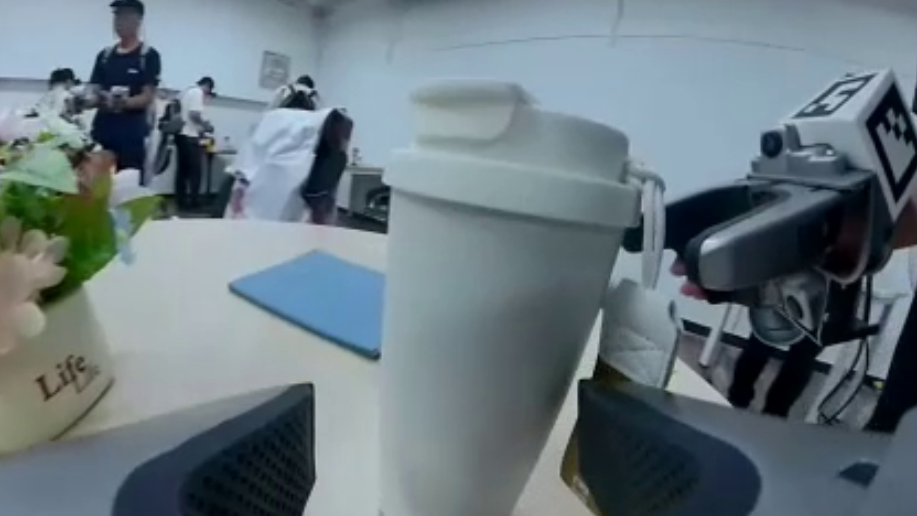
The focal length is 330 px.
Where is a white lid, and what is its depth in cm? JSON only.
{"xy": [483, 148], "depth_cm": 8.2}
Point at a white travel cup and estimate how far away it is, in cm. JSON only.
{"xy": [512, 212], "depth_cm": 7.9}
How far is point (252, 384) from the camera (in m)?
0.219
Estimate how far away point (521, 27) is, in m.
2.895
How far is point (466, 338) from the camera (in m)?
0.091
